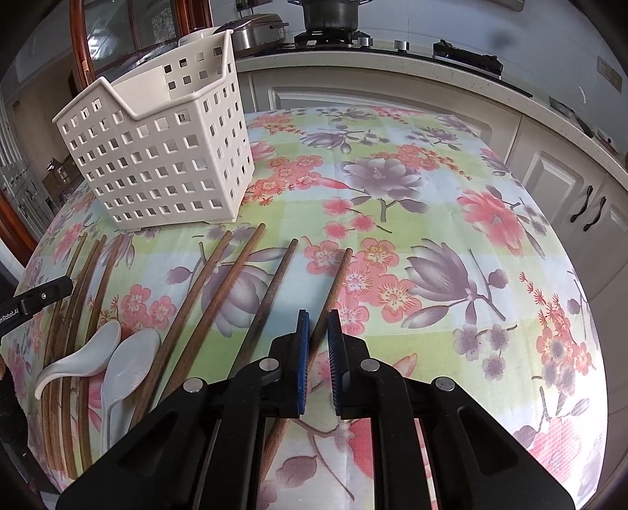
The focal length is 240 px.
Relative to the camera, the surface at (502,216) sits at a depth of 7 in.
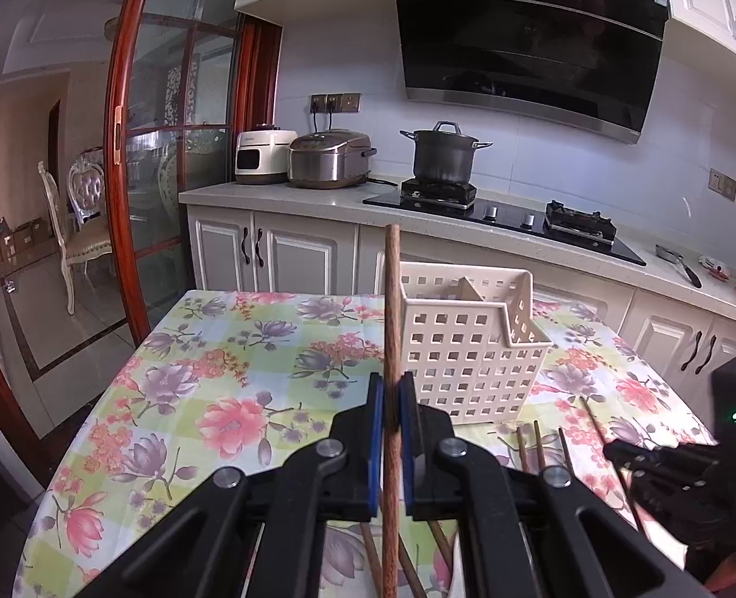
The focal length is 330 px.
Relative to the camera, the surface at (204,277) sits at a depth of 49 in.
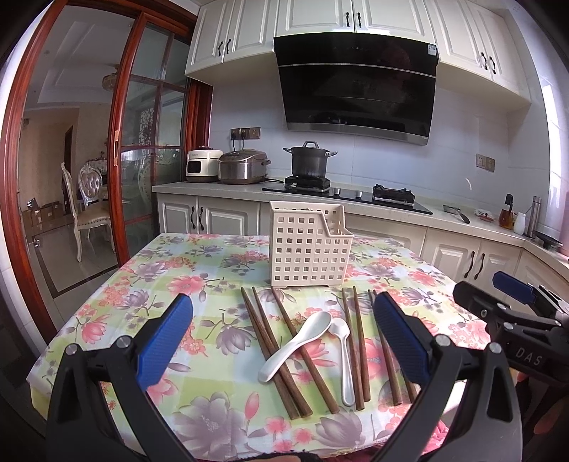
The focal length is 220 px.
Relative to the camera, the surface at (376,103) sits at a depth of 40 in.
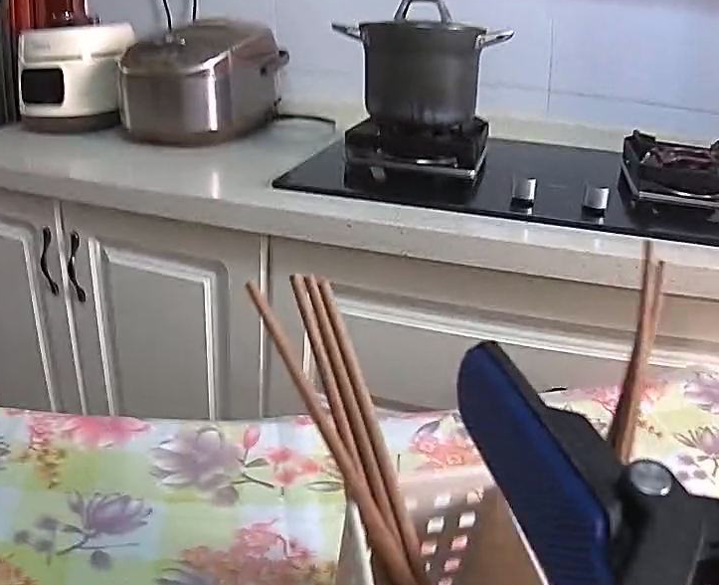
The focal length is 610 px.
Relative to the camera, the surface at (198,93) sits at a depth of 39 in.
